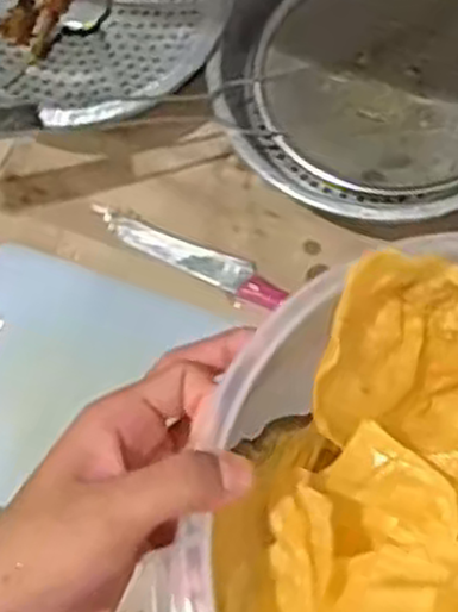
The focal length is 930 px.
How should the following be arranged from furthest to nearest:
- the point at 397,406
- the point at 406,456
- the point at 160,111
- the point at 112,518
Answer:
the point at 160,111 > the point at 397,406 > the point at 406,456 > the point at 112,518

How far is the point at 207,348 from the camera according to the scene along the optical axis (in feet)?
1.38

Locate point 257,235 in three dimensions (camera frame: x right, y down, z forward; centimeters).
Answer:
(2.3, -5.7, 75.0)

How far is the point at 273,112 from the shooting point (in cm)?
72.0

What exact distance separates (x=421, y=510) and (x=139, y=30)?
0.51m

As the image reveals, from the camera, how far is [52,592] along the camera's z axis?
340 mm

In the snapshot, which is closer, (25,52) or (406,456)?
(406,456)

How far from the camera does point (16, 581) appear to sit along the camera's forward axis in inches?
13.43

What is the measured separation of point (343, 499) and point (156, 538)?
8.4 cm

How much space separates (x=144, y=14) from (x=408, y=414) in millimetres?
455

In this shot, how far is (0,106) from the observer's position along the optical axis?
0.62m

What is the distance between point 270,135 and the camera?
709mm

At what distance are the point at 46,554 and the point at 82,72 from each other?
495 mm

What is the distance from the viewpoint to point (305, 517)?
1.250ft

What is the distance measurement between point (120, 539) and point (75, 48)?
519mm

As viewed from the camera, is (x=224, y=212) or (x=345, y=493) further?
(x=224, y=212)

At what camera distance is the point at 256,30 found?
2.409 feet

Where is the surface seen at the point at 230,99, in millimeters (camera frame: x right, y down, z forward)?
(1, -164, 733)

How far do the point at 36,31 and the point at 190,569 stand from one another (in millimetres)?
542

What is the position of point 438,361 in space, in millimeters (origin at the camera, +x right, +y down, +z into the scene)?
(101, 27, 447)

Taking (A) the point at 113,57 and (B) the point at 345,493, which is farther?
(A) the point at 113,57

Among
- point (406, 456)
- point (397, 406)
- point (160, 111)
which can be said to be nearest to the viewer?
point (406, 456)

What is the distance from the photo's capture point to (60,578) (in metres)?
0.34
